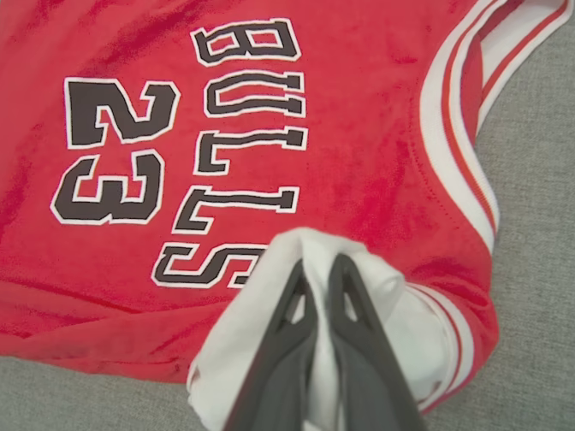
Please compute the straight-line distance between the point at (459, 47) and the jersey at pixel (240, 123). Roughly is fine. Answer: About 4 inches
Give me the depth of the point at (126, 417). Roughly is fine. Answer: About 8 inches
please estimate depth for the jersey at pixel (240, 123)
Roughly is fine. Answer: About 9 inches
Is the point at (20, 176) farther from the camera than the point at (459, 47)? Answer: Yes
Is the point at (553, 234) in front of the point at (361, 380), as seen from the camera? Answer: No
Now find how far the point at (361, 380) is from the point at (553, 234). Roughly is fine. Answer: About 6 inches
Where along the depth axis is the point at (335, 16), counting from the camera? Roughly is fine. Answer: About 9 inches
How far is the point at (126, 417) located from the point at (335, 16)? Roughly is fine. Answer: About 9 inches
